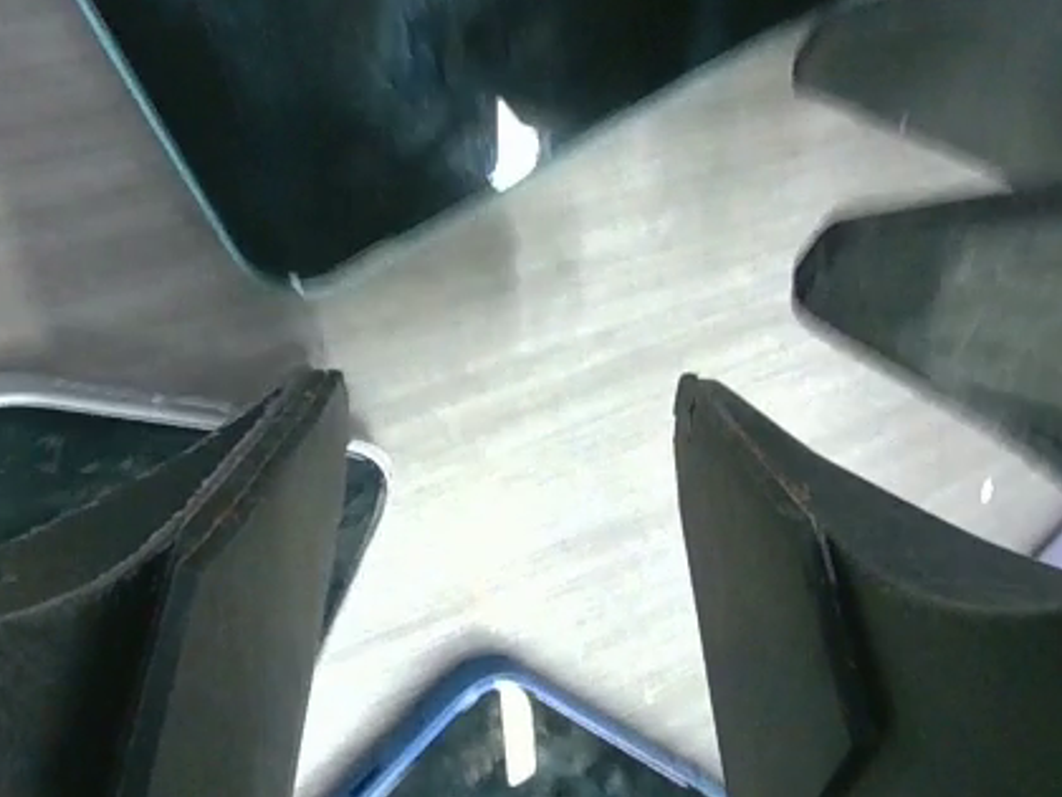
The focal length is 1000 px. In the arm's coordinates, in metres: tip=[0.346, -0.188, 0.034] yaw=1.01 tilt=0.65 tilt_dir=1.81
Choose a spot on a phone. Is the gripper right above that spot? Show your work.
Phone: pixel (506, 772)
Where the gripper would land: (449, 329)
Offset right in the image ~ 0.010 m
Offset up in the image ~ -0.110 m
Image right, in the arm's axes = (cos(yaw), sin(yaw)) = (cos(1.01), sin(1.01)) = (0.532, 0.847)
Image up, in the arm's axes = (-sin(yaw), cos(yaw)) = (-0.847, 0.532)
Move = offset right * image right + offset up * image up = 0.010 * (0.532, 0.847) + (-0.110) * (-0.847, 0.532) = (0.098, -0.050) m
New position = tip + move = (0.346, -0.188) + (0.098, -0.050) = (0.444, -0.238) m
Distance to move = sqrt(0.098**2 + (-0.050)**2) = 0.110 m
Lined up (within 0.02 m)? 0.110 >= 0.02, so no
